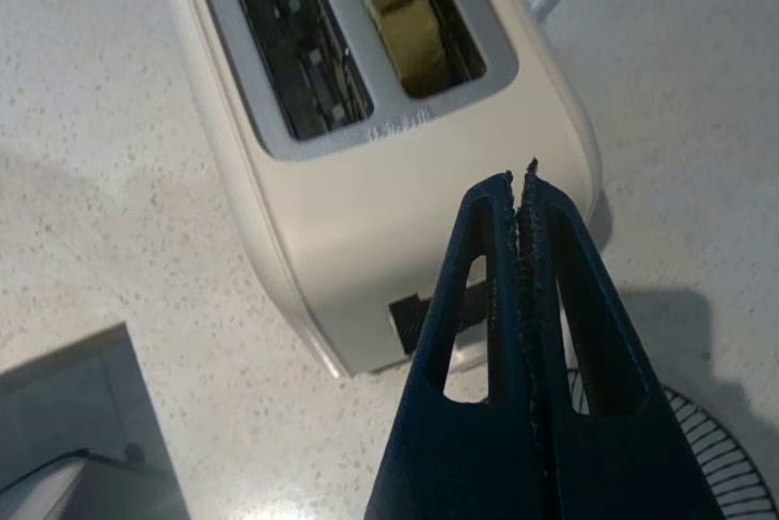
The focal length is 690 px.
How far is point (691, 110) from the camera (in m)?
0.429
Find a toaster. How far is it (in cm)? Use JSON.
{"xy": [359, 202], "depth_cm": 22.3}
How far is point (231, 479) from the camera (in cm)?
35.1
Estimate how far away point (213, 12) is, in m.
0.246
